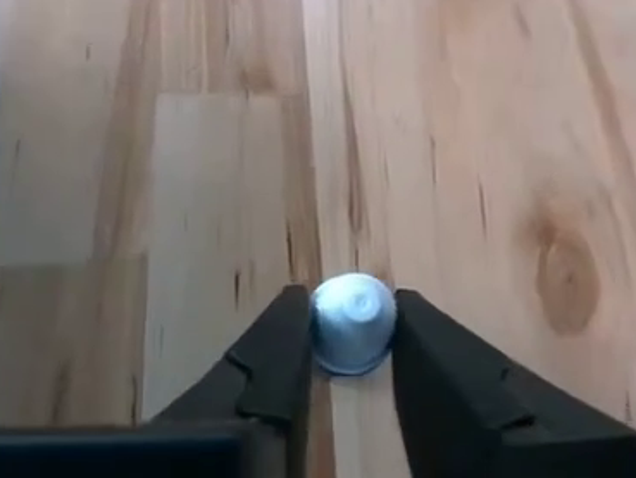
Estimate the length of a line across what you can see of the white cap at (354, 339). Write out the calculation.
Real size ≈ 1.8 cm
Edge pixels: (354, 273), (354, 375)
Size in pixels = 375 - 273 = 102 px
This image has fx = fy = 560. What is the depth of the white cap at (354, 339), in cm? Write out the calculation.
Depth = focal length · real size / size in pixels = 560 · 1.8 / 102 = 9.9 cm
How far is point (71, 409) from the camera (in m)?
0.127
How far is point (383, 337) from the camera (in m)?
0.097
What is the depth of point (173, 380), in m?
0.131
